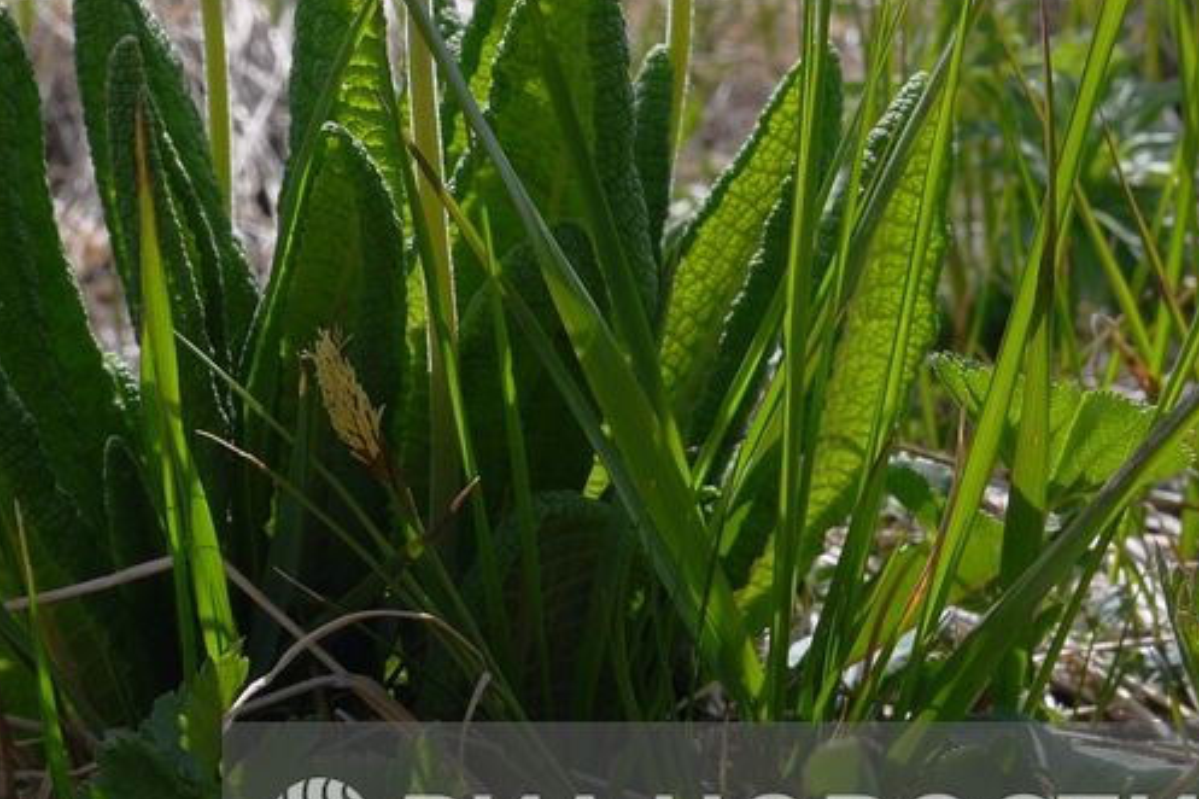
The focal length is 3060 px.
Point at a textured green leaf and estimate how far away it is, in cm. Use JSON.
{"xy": [886, 293], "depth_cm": 40.9}
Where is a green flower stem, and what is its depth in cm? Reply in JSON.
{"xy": [433, 208], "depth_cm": 39.1}
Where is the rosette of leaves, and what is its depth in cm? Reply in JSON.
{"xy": [341, 401], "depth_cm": 38.1}
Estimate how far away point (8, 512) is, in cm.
40.5
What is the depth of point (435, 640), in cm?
40.6
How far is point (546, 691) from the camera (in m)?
0.40
